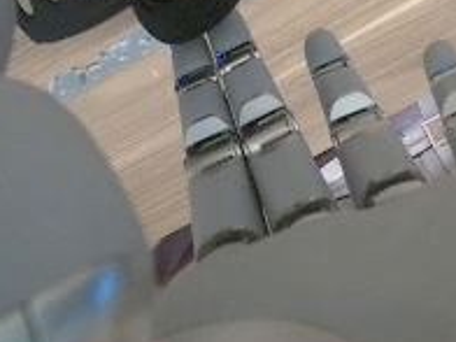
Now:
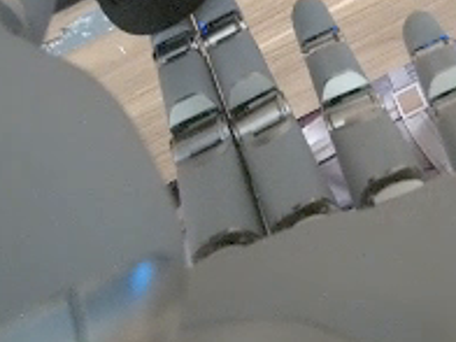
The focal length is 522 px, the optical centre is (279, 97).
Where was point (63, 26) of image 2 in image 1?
[102, 50]
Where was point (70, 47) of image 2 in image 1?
[107, 72]
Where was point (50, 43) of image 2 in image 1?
[89, 68]
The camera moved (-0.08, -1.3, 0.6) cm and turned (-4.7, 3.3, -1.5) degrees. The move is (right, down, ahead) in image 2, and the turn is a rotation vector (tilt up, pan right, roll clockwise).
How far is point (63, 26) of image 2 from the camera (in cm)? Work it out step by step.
Same point in image 1: (102, 50)
Lens distortion: small, but non-square pixels can throw off triangulation
Depth ≈ 22.8 cm
